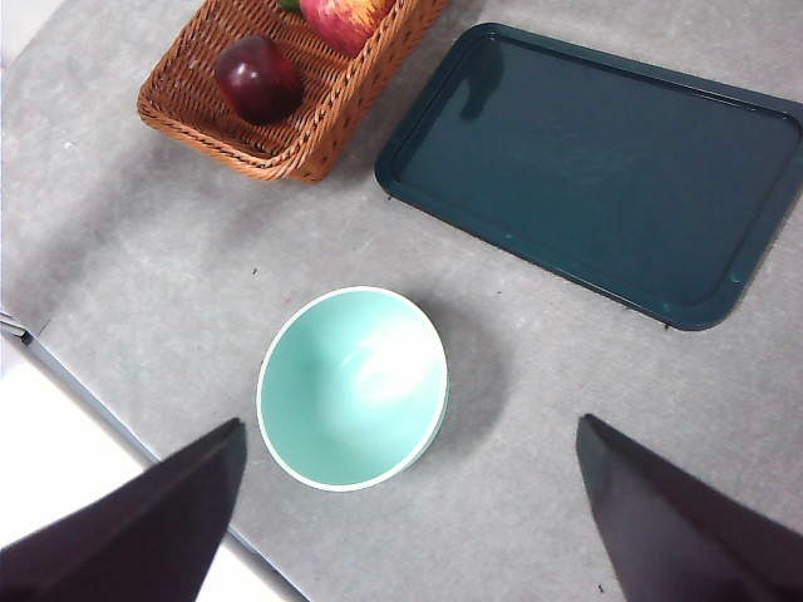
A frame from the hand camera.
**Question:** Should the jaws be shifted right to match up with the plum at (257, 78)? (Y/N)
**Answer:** N.

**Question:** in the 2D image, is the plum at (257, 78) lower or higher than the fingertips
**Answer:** Higher.

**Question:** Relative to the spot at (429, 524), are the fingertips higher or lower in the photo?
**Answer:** Higher.

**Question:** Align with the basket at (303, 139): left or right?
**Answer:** Left.

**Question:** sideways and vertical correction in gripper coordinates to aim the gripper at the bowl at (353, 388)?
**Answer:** Left 4.0 centimetres, down 12.5 centimetres.

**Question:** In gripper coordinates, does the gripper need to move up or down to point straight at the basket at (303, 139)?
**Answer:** Up.

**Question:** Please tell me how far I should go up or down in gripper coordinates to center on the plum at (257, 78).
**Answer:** Up 7.3 centimetres.

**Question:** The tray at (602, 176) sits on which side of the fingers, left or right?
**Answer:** Right.

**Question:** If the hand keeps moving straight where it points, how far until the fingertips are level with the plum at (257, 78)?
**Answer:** Roughly 37.6 centimetres.

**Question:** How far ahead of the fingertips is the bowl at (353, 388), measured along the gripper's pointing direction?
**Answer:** Roughly 23.4 centimetres.

